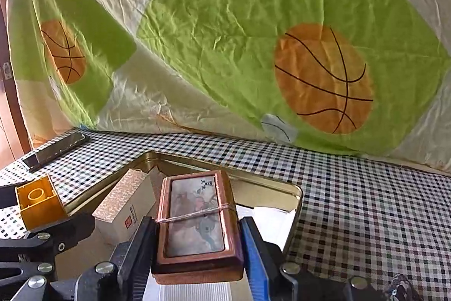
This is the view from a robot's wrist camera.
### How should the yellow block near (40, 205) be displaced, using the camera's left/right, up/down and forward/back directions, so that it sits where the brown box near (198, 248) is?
103mm to the right, 10mm down and 28mm back

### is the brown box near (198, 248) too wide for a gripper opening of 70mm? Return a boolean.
false

